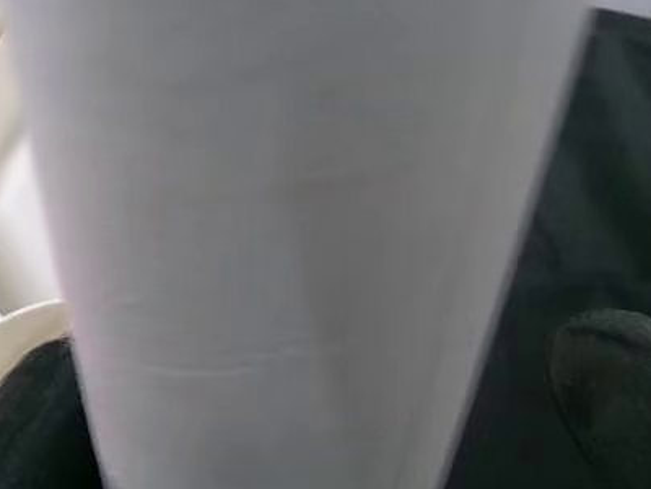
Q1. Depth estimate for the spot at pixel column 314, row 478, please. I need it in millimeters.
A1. 55 mm

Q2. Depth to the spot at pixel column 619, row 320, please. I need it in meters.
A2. 0.089 m

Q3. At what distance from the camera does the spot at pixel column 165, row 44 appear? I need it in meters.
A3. 0.041 m

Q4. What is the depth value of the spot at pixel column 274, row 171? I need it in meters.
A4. 0.044 m

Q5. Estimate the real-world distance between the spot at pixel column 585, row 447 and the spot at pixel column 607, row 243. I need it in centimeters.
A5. 17.1 cm

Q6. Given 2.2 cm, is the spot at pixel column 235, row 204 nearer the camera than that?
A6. nope

